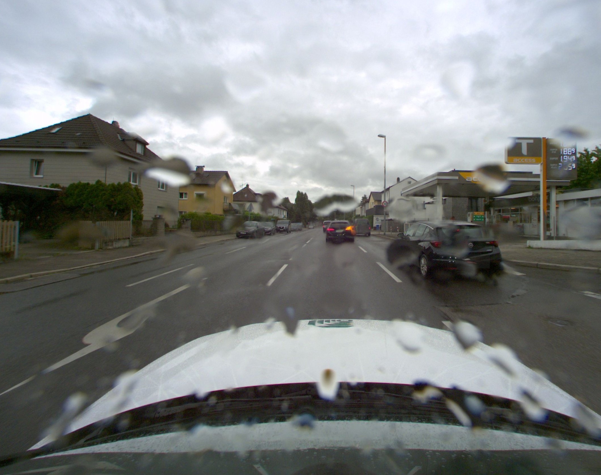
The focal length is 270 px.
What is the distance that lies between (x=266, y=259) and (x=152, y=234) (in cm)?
953

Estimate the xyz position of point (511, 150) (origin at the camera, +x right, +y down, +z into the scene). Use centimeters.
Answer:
(975, -393, 1144)

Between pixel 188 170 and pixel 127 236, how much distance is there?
110ft

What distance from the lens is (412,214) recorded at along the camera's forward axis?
127ft

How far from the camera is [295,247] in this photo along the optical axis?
15144 millimetres

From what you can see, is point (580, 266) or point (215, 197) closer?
point (580, 266)

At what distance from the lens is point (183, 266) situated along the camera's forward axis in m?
9.61

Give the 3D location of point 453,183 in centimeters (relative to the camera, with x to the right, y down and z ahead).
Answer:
(1222, -429, 2052)

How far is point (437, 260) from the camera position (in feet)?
19.2

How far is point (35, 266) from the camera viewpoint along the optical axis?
936cm

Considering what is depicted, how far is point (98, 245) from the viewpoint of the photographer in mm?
13245

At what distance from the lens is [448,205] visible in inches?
1439

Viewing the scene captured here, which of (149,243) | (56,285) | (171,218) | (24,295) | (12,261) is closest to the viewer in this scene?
(24,295)

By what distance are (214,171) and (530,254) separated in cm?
4343

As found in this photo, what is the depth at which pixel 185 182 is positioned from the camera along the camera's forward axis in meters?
41.2

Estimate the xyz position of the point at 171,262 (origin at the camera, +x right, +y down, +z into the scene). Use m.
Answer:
(-4.54, 0.85, 10.38)

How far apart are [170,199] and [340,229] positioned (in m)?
19.8

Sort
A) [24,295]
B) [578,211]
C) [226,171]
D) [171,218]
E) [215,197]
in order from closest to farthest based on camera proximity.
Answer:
[24,295] → [578,211] → [171,218] → [215,197] → [226,171]

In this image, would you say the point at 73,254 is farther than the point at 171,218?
No

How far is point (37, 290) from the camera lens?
21.6 ft

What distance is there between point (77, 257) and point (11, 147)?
54.8 feet

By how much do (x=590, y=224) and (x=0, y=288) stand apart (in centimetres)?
2887

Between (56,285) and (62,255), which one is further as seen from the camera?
(62,255)
